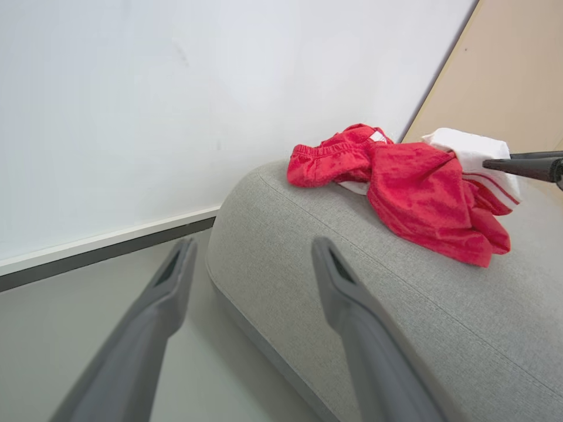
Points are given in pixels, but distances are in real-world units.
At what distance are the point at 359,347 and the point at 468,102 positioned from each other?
1539mm

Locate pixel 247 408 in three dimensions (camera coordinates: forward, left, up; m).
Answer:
(0.447, 0.054, -0.326)

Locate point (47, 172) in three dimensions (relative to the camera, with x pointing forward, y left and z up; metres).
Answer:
(0.415, 0.376, 0.063)

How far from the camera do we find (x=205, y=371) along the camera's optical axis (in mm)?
473

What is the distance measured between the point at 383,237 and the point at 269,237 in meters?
0.15

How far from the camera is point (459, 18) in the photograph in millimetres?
1323

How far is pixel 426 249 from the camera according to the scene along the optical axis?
0.37m

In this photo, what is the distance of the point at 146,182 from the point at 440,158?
0.52 meters

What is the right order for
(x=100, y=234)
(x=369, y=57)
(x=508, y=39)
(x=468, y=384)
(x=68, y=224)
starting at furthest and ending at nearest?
1. (x=508, y=39)
2. (x=369, y=57)
3. (x=100, y=234)
4. (x=68, y=224)
5. (x=468, y=384)

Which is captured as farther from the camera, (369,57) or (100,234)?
(369,57)

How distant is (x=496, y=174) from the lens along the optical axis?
1.194 feet

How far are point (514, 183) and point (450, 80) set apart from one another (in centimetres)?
120.2

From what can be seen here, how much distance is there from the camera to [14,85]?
33.3cm

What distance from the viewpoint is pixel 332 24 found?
0.73 meters

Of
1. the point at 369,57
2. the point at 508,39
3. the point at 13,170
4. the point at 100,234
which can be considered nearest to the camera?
the point at 13,170

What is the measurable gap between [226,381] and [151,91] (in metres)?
0.52

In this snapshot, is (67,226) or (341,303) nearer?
(341,303)

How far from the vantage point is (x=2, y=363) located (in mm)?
359

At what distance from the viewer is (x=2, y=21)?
295mm

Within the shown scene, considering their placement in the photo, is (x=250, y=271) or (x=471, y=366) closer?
(x=471, y=366)

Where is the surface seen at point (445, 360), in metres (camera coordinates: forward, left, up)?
(0.306, -0.171, -0.156)

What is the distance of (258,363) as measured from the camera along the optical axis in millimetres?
520

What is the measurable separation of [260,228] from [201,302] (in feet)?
0.91
